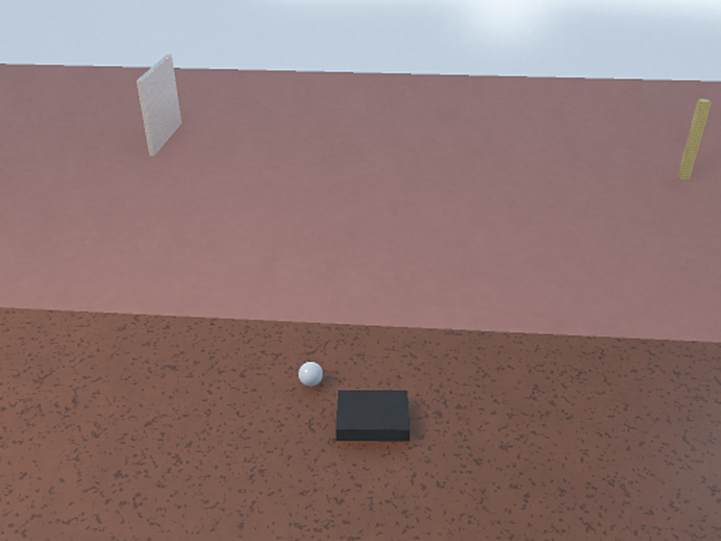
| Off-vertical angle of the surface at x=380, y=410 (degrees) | 90° |
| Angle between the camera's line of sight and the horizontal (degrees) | 32° |
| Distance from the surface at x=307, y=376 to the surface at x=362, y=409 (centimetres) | 11 centimeters |
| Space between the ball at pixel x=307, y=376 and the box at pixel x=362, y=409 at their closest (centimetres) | 4 centimeters |
